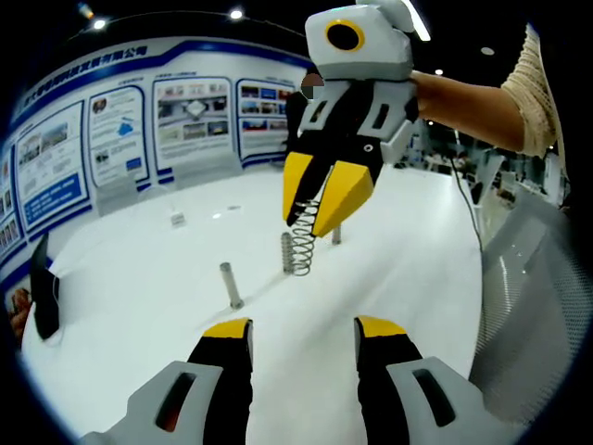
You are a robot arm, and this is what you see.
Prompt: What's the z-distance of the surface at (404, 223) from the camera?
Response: Close to 15.8 inches.

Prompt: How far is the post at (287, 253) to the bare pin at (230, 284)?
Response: Around 3.5 inches.

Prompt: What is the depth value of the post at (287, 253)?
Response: Around 10.0 inches.

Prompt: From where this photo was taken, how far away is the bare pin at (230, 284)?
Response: Roughly 7.5 inches.

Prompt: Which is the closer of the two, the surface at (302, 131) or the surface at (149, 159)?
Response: The surface at (302, 131) is closest.

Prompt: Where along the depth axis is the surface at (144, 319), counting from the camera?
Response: 6.6 inches, roughly.

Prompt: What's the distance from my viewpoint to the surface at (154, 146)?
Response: Approximately 57.1 inches.

